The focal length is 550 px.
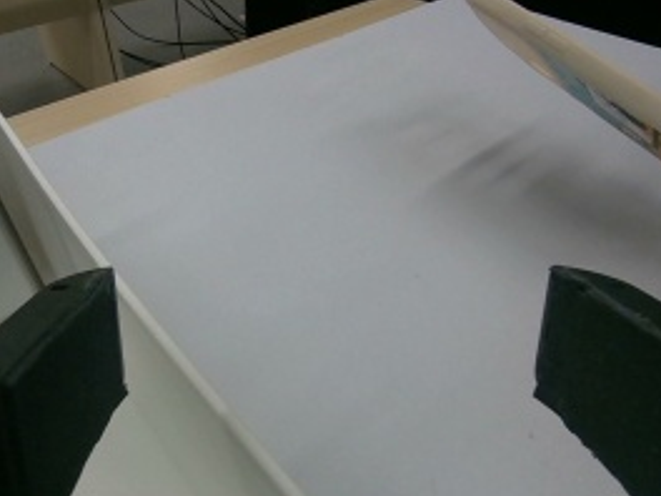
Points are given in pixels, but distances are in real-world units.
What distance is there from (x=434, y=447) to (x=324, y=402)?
0.156 ft

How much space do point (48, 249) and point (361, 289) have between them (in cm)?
15.2

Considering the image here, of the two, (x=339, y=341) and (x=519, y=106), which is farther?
(x=519, y=106)

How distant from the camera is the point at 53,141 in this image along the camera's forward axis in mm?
378

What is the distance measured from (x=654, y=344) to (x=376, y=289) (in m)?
0.209

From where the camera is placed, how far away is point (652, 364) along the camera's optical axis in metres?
0.076

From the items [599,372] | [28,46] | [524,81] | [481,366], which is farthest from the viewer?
[28,46]

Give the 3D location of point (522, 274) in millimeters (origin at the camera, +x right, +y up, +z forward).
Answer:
(101, -14, 298)

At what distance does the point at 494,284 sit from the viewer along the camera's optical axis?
0.956ft

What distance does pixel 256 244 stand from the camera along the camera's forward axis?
305mm

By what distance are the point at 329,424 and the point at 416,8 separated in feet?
1.703

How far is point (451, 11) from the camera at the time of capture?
60.5 cm

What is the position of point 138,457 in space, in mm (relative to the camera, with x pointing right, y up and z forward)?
(-75, -82, 206)

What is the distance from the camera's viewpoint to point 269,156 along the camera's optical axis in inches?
14.77

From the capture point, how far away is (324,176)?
359 millimetres

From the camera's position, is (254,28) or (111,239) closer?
(111,239)

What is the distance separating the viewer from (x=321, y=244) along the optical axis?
30.8 cm

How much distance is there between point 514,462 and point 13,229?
0.792 ft

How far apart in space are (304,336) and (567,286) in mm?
174

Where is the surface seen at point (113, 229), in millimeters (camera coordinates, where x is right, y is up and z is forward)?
(-126, 11, 308)

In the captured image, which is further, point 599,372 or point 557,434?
point 557,434

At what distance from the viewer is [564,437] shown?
0.742 feet

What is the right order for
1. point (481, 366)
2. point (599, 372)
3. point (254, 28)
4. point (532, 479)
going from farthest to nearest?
point (254, 28) → point (481, 366) → point (532, 479) → point (599, 372)
